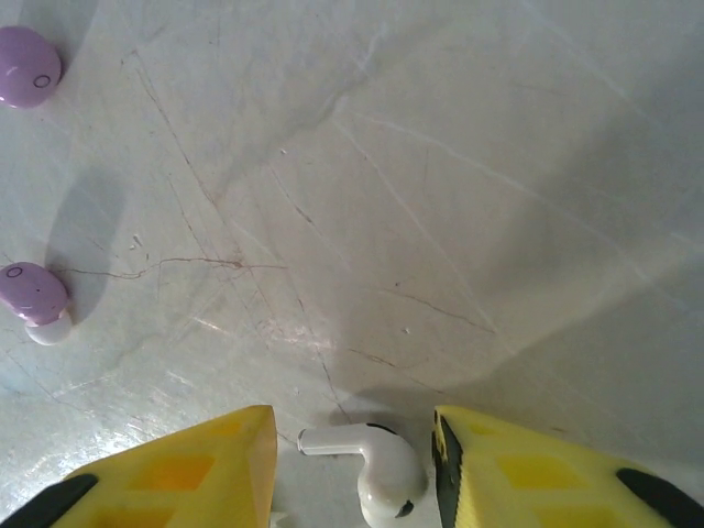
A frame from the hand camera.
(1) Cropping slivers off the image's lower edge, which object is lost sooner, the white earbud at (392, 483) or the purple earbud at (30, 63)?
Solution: the white earbud
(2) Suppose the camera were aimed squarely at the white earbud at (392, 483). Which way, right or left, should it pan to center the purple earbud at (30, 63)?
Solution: left
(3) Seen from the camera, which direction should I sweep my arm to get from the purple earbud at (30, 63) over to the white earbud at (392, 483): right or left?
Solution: right
